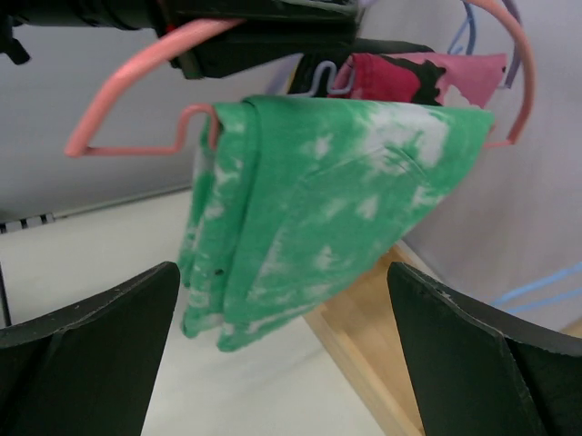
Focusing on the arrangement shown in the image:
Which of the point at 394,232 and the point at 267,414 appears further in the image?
the point at 267,414

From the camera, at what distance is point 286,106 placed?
0.226 meters

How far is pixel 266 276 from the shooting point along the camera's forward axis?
303 mm

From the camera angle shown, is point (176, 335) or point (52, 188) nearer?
point (176, 335)

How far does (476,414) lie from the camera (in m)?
0.080

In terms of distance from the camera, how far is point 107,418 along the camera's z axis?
9.1 cm

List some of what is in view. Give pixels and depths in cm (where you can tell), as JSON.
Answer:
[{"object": "trousers", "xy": [318, 209], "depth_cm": 27.8}, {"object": "hanger", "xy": [136, 64]}]

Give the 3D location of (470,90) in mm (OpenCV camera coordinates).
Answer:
(224, -163, 440)

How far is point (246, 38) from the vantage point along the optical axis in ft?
0.556

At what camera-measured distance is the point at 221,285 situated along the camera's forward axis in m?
0.298

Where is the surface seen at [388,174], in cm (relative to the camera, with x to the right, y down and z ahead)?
(8.0, -3.8, 29.0)

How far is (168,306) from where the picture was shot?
137 millimetres

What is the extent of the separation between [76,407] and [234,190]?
0.167 m

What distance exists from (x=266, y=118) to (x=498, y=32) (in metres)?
0.536

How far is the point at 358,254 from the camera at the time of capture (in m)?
0.354

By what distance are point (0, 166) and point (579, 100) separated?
0.921 m

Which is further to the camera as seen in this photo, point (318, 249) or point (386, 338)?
point (386, 338)

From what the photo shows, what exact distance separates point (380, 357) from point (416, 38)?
1.892ft
